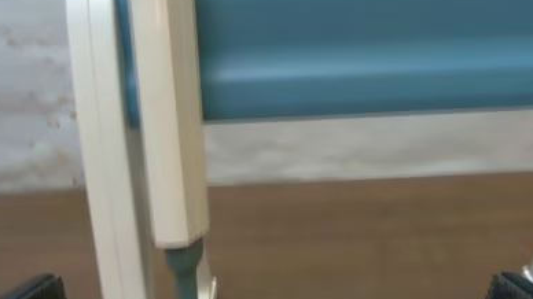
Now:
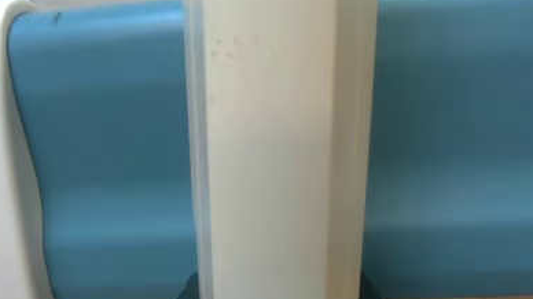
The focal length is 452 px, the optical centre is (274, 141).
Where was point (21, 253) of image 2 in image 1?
[118, 84]
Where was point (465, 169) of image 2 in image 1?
[336, 45]
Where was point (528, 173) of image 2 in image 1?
[365, 48]
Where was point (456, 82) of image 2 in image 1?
[331, 2]
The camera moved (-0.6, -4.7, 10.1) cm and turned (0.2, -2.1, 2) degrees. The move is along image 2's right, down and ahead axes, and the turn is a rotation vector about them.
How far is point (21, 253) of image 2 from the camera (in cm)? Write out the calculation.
Match in image 1: (118, 84)
Lens distortion: small
Corrected for the turn = (118, 84) rotated by (-0.2, 2.1, -2) degrees = (135, 91)
Disparity in y = 91 - 253 = -162 px
Pixels from centre = 91 - 141 = -50 px
Depth = (focal length * move down - pixels from centre * move ahead) / disparity = (452 * (-4.7) - (-50) * 10.1) / (-162) = (-2124.4 - (-505)) / (-162) = -1619.4 / (-162) = 10.0 cm
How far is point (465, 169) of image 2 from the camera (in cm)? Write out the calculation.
Match in image 1: (336, 45)
Lens distortion: small
Corrected for the turn = (336, 45) rotated by (-0.2, 2.1, -2) degrees = (350, 44)
Disparity in y = 44 - 169 = -125 px
Pixels from centre = 44 - 141 = -97 px
Depth = (focal length * move down - pixels from centre * move ahead) / disparity = (452 * (-4.7) - (-97) * 10.1) / (-125) = (-2124.4 - (-979.7)) / (-125) = -1144.7 / (-125) = 9.2 cm
